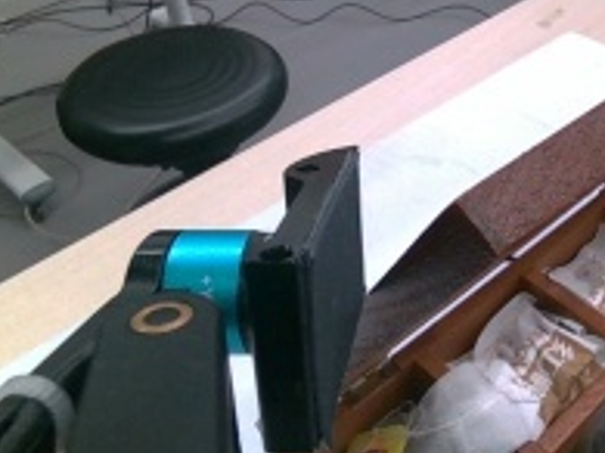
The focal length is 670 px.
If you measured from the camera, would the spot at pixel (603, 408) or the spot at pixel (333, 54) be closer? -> The spot at pixel (603, 408).
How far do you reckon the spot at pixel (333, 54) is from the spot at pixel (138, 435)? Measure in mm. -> 1881 millimetres.
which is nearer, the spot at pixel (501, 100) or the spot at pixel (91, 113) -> The spot at pixel (501, 100).
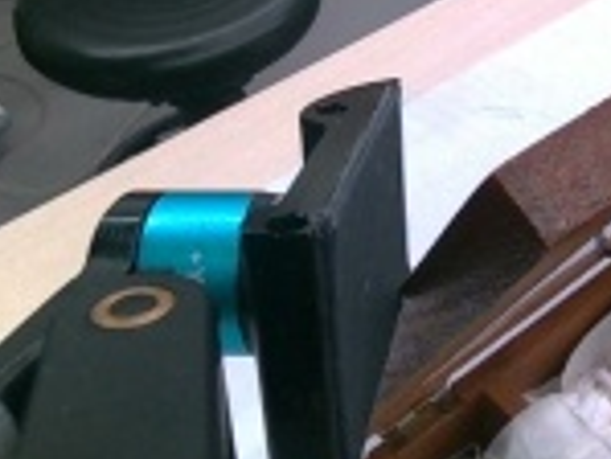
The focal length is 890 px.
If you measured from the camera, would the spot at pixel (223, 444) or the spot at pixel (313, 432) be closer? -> The spot at pixel (223, 444).
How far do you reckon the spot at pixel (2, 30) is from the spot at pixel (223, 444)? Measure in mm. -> 1870 millimetres.
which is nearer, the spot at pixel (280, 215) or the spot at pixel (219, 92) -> The spot at pixel (280, 215).
